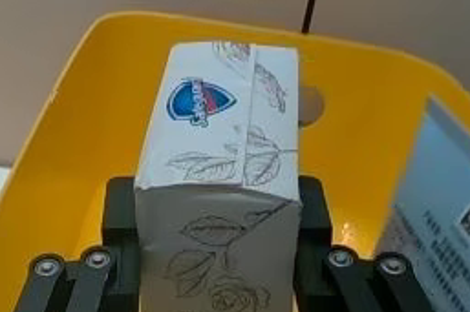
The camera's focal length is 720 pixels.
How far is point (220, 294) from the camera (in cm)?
16.1
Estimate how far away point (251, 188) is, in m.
0.150
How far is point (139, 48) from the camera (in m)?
0.420
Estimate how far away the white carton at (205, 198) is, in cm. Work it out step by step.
Physical size ~ 3.4 cm
Endpoints: (136, 199), (298, 197)
Size in pixels = sqrt((298 - 136)**2 + (199 - 197)**2) = 162 px
Distance = focal length * physical size / size in pixels = 720 * 3.4 / 162 = 15.1 cm
